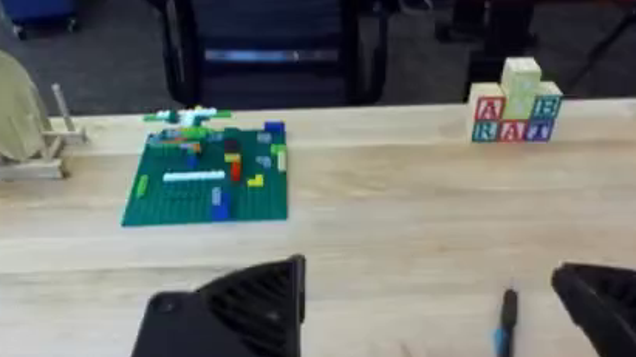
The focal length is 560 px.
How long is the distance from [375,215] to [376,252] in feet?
0.156

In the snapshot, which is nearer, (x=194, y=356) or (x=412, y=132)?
(x=194, y=356)

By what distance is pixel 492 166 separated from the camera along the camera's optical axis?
1.957 ft

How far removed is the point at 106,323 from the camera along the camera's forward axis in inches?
17.59

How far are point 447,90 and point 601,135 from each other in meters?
1.545

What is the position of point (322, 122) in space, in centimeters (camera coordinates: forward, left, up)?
(66.4, -0.5, 6.4)

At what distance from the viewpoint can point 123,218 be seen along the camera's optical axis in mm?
542

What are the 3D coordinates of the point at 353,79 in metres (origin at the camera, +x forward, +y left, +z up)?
(1.454, -0.090, 0.250)

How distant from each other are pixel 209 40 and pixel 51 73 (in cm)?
129.7

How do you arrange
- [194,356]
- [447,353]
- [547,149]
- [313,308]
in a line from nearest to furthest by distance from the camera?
[194,356]
[447,353]
[313,308]
[547,149]

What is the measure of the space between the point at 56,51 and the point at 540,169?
7.937 ft

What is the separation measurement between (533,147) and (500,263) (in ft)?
0.604

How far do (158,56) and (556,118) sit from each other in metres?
2.132

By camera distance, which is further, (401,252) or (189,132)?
(189,132)

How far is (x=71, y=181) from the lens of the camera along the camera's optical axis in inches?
23.11

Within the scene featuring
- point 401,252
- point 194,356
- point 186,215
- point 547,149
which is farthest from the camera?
point 547,149

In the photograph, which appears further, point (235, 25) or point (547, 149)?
point (235, 25)

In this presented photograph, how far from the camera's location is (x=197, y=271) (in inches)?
19.24

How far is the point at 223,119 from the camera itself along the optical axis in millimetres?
670

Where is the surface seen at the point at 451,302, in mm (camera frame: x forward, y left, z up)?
(460, -109, -102)

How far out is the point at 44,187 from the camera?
0.581m

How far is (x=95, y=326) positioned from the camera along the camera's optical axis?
17.49 inches

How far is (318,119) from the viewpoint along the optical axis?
67.0 cm
